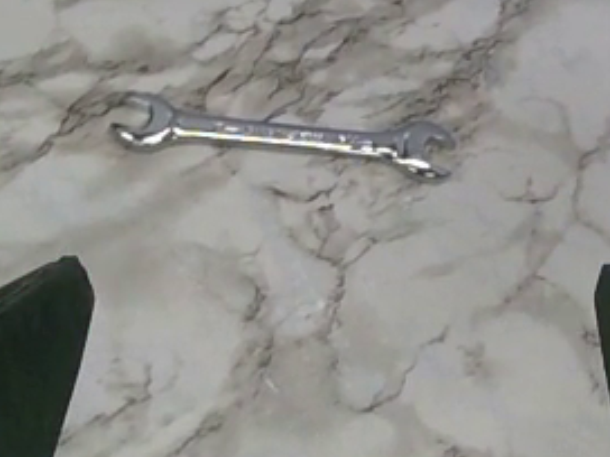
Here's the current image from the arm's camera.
> Compare the depth of pixel [424, 390] and pixel [312, 54]; which is closer to the camera?
pixel [424, 390]
> For the log: distance between pixel [10, 88] and pixel [424, 390] in cm?
20.3
> How far from the camera would you say pixel [241, 386] is in cm?
33.2
